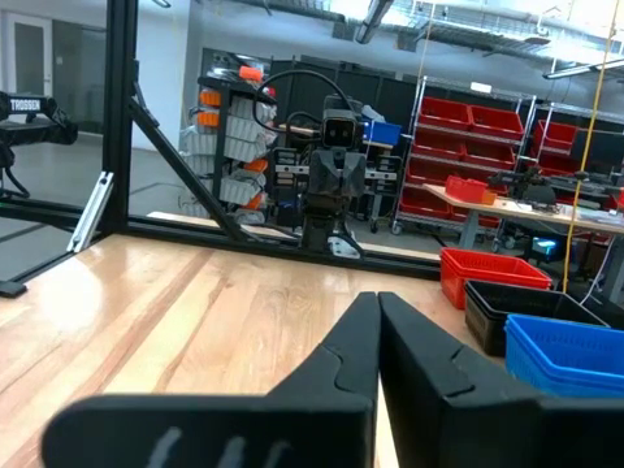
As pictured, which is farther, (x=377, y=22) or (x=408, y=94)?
(x=377, y=22)

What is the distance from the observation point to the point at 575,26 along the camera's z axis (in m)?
4.43

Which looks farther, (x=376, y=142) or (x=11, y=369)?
(x=376, y=142)

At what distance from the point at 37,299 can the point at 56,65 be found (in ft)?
17.30

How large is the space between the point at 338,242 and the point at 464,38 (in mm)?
4842

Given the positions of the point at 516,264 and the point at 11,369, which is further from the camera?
the point at 516,264

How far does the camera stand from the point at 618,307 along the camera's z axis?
8.558ft

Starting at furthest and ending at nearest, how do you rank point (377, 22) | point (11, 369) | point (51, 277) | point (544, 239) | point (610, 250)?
point (377, 22) → point (544, 239) → point (610, 250) → point (51, 277) → point (11, 369)

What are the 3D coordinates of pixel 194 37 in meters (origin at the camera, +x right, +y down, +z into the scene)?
(-1.327, -2.238, 4.856)

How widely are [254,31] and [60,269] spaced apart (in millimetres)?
4885

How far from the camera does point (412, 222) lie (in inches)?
177.26

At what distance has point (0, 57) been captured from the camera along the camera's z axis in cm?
468.9

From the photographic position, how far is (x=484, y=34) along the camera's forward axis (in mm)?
4699

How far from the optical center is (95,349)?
42.3 cm

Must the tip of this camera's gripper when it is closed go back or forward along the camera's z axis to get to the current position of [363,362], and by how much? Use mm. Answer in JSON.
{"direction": "back", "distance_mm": 42}

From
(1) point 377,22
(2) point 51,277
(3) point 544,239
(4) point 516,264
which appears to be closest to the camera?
(2) point 51,277

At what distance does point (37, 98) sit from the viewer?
817 mm

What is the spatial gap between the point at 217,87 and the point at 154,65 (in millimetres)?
2636

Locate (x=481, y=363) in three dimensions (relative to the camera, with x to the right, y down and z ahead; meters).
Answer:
(0.027, 0.021, 0.065)

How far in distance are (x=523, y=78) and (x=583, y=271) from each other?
2537 mm

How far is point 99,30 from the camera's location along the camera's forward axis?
185.51 inches

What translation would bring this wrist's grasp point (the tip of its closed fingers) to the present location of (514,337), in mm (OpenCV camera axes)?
(201, 92, 331)

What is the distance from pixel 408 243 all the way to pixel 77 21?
4269mm

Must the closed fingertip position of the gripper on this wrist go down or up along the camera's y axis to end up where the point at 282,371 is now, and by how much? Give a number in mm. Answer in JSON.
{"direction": "down", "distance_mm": 120}

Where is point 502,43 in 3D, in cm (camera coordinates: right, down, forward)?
(219.7, -219.4, 470.3)

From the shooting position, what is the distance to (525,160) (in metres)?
3.83

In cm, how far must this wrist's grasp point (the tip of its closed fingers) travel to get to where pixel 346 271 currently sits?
64.0
